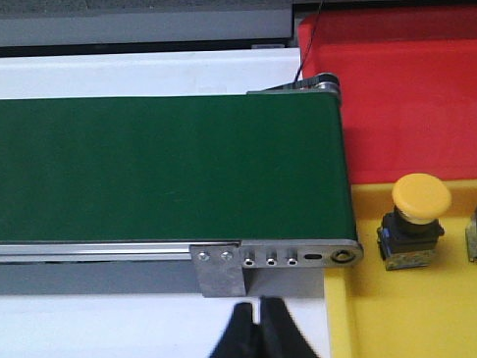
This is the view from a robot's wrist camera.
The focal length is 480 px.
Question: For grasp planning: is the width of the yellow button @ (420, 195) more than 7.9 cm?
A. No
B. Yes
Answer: A. No

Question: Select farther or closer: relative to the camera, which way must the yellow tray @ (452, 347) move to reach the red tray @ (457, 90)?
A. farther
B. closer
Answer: A. farther

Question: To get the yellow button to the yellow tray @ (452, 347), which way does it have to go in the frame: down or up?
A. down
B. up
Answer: A. down

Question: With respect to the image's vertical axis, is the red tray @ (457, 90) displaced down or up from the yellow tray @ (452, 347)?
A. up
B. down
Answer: A. up

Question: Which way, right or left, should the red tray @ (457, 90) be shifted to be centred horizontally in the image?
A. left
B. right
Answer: A. left

